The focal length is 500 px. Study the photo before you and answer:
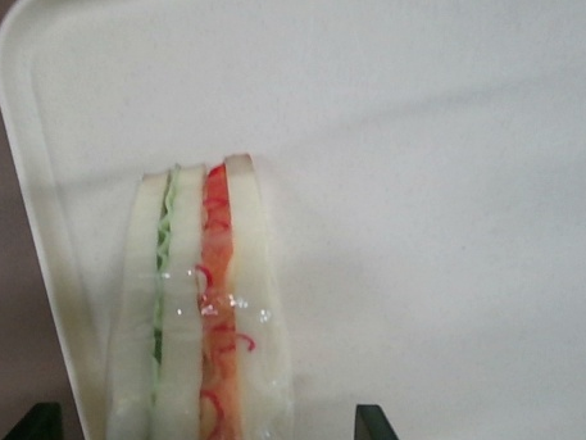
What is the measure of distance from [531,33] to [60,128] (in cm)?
19.9

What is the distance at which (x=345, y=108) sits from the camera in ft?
0.701

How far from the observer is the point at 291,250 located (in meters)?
0.215

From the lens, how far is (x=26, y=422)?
124 mm

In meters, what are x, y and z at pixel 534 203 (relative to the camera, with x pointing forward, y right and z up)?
(0.221, 0.102, 0.007)

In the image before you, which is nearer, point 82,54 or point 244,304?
point 244,304

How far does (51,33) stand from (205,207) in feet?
0.326

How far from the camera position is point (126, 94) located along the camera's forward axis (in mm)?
207

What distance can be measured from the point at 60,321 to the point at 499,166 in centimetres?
19.8

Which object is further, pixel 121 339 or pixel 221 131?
pixel 221 131

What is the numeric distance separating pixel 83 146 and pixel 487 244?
0.177 metres

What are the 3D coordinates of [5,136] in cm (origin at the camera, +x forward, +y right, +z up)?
(20.6, -12.4, 3.6)

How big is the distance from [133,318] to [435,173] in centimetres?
13.7

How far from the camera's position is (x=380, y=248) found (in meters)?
0.217

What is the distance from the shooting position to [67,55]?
204mm

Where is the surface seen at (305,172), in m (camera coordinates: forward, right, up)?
(0.214, 0.005, 0.020)

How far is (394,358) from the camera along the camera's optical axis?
22.0 cm

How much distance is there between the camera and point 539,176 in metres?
0.221

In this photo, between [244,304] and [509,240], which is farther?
[509,240]

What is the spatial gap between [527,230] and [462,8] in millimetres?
96

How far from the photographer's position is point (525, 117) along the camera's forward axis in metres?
0.219
